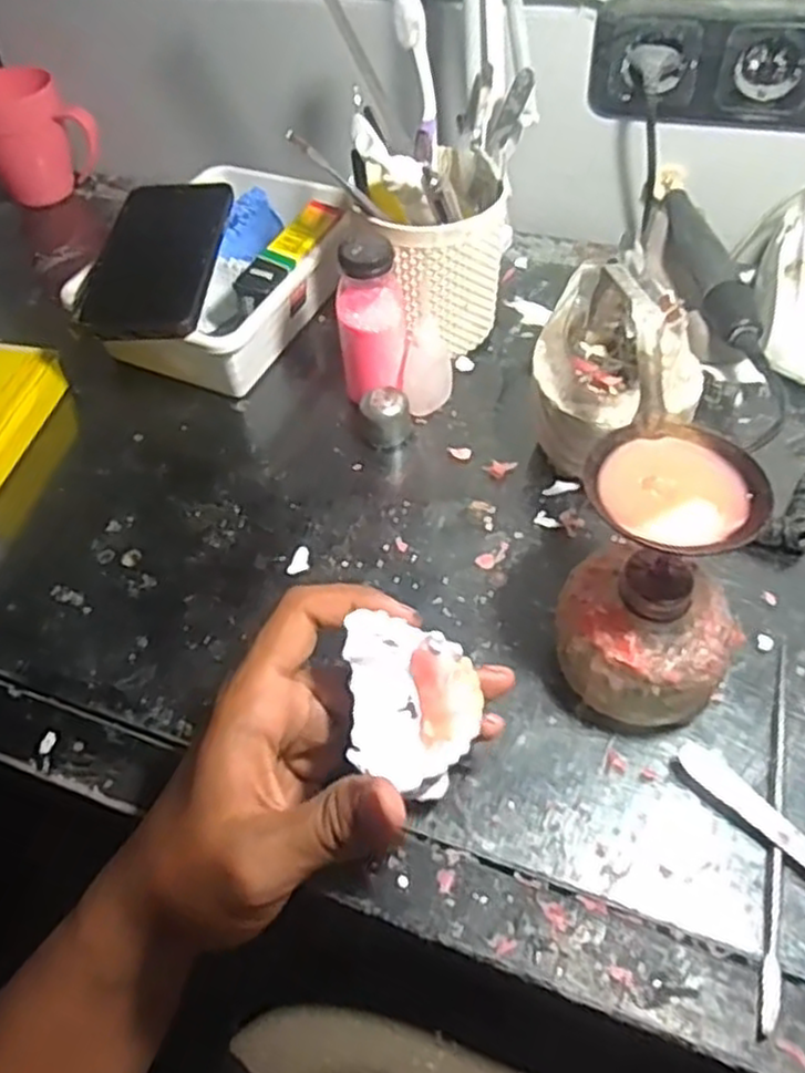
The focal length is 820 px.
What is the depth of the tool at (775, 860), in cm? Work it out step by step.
Opposite edges: (778, 648), (768, 1040)
True span across the line of sight ~ 16.3 cm
Span in the image = sqrt((778 - 768)**2 + (1040 - 648)**2) = 392 px
Depth = focal length * true span / span in the image = 820 * 16.3 / 392 = 34.1 cm
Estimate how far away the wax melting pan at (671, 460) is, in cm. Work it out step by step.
Opposite edges: (606, 268), (764, 526)
True span across the line of sight ~ 12.7 cm
Span in the image = sqrt((764 - 606)**2 + (526 - 268)**2) = 303 px
Depth = focal length * true span / span in the image = 820 * 12.7 / 303 = 34.4 cm
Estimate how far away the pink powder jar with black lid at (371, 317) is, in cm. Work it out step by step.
Opposite edges: (359, 233), (381, 390)
True span across the line of sight ~ 9.5 cm
Span in the image = sqrt((381 - 359)**2 + (390 - 233)**2) = 159 px
Depth = focal length * true span / span in the image = 820 * 9.5 / 159 = 49.0 cm
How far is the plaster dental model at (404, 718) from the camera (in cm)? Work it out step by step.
Opposite edges: (409, 622), (409, 801)
True span across the line of sight ~ 6.6 cm
Span in the image = 801 - 622 = 179 px
Depth = focal length * true span / span in the image = 820 * 6.6 / 179 = 30.2 cm
